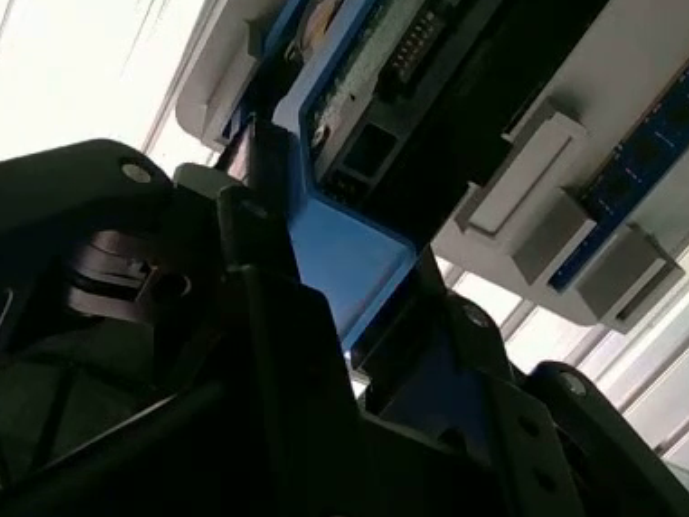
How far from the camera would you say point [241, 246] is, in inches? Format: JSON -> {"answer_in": 4.2}
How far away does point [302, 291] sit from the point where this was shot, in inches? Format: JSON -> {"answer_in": 3.9}
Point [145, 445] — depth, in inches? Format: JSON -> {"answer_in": 3.0}
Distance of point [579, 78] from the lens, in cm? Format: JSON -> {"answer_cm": 26.6}
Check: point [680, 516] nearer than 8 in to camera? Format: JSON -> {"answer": true}
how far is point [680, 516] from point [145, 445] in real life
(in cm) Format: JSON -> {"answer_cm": 7.5}
